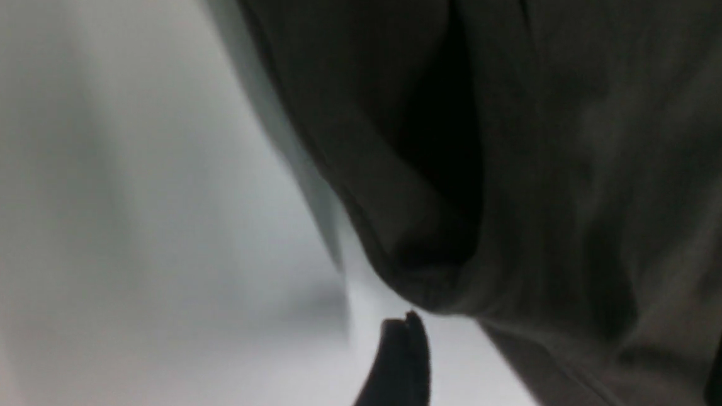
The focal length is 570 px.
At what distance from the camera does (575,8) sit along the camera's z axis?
0.147 meters

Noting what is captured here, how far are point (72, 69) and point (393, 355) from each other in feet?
0.297

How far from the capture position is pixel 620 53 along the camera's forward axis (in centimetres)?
15.4

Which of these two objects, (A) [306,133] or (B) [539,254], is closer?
(A) [306,133]

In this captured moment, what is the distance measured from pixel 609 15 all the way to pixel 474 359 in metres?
0.104

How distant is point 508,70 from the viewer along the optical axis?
0.470 ft

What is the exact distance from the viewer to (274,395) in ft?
0.518

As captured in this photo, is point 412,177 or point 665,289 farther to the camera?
point 665,289

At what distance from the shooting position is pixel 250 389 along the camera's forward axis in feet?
0.510

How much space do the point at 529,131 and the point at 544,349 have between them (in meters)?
0.071

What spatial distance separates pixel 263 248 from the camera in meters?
0.145

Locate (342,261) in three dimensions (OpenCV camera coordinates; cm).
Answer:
(-0.5, 1.6, 15.2)

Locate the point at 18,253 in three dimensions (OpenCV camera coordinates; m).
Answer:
(-0.077, 0.011, 0.130)

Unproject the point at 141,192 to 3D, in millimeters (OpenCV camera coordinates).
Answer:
(-51, -2, 134)

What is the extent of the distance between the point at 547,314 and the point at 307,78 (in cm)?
9.4

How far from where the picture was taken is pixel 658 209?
0.553ft

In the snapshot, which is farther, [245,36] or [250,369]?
[250,369]

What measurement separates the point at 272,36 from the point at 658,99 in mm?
108

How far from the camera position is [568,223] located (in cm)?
16.1

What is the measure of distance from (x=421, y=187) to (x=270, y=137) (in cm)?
3.9

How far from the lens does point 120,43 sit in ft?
0.403
